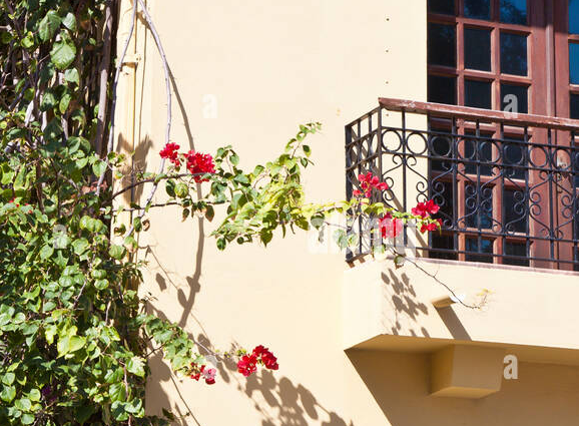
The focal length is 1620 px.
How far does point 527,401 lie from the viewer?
802cm

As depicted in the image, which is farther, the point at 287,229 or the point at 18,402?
the point at 287,229

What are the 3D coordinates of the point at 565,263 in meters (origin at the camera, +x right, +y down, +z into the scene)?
(1.41, 0.26, 8.27)

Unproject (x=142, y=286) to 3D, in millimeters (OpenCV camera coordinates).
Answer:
(-680, 340, 7569)

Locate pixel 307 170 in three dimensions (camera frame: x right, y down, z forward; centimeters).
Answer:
(9, -20, 789)

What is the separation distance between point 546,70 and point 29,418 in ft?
11.8

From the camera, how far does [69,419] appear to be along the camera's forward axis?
6.96m

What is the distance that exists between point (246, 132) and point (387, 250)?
94cm

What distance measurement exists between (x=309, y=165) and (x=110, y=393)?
1.69m

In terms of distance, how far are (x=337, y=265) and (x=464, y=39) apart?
1.55m

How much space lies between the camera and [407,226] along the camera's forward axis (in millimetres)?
7792

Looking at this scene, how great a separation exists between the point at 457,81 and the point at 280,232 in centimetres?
142

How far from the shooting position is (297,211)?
7.02 m

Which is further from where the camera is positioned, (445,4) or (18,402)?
(445,4)

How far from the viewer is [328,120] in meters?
8.04

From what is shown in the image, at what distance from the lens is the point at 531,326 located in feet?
25.0

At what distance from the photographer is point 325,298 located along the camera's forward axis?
308 inches

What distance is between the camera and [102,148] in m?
8.09

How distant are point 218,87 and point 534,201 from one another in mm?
1722

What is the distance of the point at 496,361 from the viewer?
7764 mm
